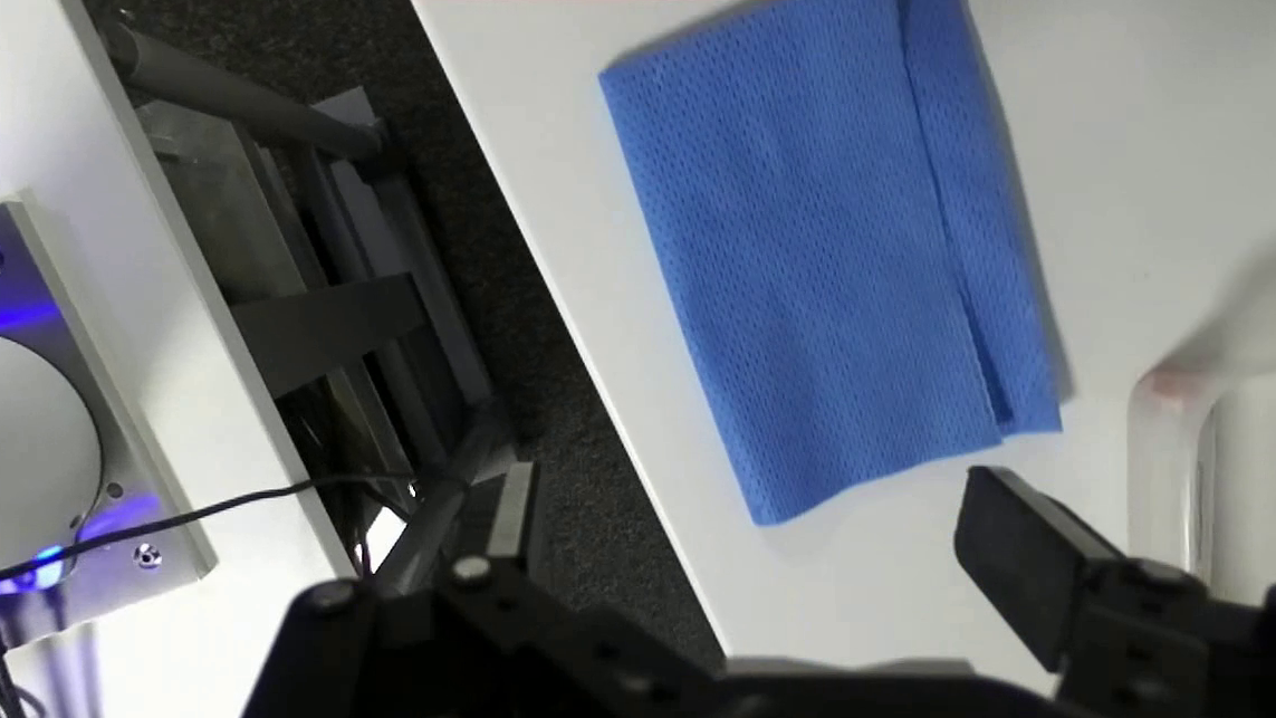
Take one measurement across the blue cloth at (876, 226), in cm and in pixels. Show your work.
Real size ≈ 13.5 cm
Opposite edges: (671, 294), (1011, 182)
Size in pixels = √((1011 - 671)² + (294 - 182)²) = 358 px
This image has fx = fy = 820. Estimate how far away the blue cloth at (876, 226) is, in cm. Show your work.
Depth = focal length · real size / size in pixels = 820 · 13.5 / 358 = 30.9 cm
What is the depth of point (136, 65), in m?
0.520
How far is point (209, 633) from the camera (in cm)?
53.4
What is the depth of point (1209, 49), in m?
0.305
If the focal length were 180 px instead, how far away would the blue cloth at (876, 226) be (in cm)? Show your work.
Depth = focal length · real size / size in pixels = 180 · 13.5 / 358 = 6.8 cm
